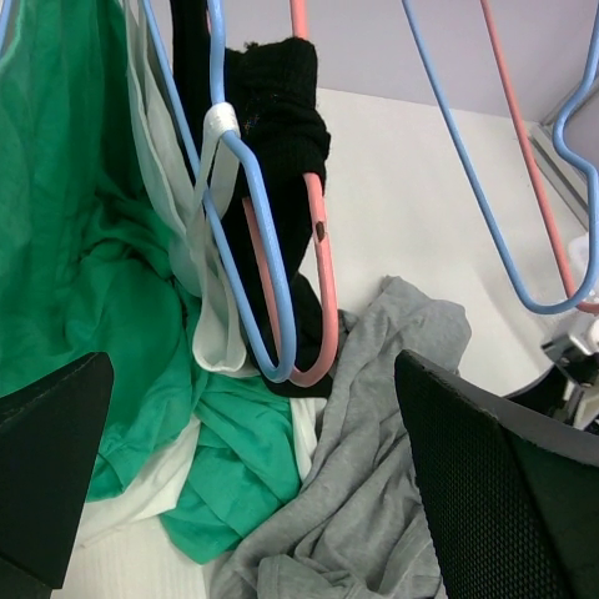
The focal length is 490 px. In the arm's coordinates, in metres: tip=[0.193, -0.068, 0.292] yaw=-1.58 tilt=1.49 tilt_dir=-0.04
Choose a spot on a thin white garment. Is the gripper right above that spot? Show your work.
Thin white garment: at (152, 493)
Where the gripper would land: (145, 528)
Offset right in the image ≈ -0.001 m
Offset up in the image ≈ 0.016 m
Image right, in the arm's axes = (cos(yaw), sin(yaw)) = (cos(-1.58), sin(-1.58)) = (-0.009, -1.000)
Image up, in the arm's axes = (-sin(yaw), cos(yaw)) = (1.000, -0.009)
Move = offset right × image right + offset up × image up = -0.001 × (-0.009, -1.000) + 0.016 × (1.000, -0.009) = (0.016, 0.001) m
Goal = tip + move = (0.193, -0.068) + (0.016, 0.001) = (0.209, -0.067) m
Length of the move = √(0.016² + 0.001²) = 0.016 m
Lined up (within 0.02 m)? 0.016 < 0.02, so yes
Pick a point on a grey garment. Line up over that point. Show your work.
Grey garment: at (352, 537)
Where the gripper would land: (145, 528)
Offset right in the image ≈ 0.161 m
Offset up in the image ≈ -0.002 m
Image right, in the arm's axes = (cos(yaw), sin(yaw)) = (cos(-1.58), sin(-1.58)) = (-0.009, -1.000)
Image up, in the arm's axes = (-sin(yaw), cos(yaw)) = (1.000, -0.009)
Move = offset right × image right + offset up × image up = 0.161 × (-0.009, -1.000) + (-0.002) × (1.000, -0.009) = (-0.003, -0.161) m
Goal = tip + move = (0.193, -0.068) + (-0.003, -0.161) = (0.190, -0.229) m
Length of the move = √((-0.003)² + (-0.161)²) = 0.161 m
Already lined up (within 0.02 m)? 0.161 ≥ 0.02, so no
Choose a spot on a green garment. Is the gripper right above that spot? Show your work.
Green garment: at (13, 237)
Where the gripper would land: (145, 528)
Offset right in the image ≈ -0.094 m
Offset up in the image ≈ 0.077 m
Image right, in the arm's axes = (cos(yaw), sin(yaw)) = (cos(-1.58), sin(-1.58)) = (-0.009, -1.000)
Image up, in the arm's axes = (-sin(yaw), cos(yaw)) = (1.000, -0.009)
Move = offset right × image right + offset up × image up = -0.094 × (-0.009, -1.000) + 0.077 × (1.000, -0.009) = (0.078, 0.093) m
Goal = tip + move = (0.193, -0.068) + (0.078, 0.093) = (0.271, 0.025) m
Length of the move = √(0.078² + 0.093²) = 0.121 m
Lined up (within 0.02 m)? 0.121 ≥ 0.02, so no
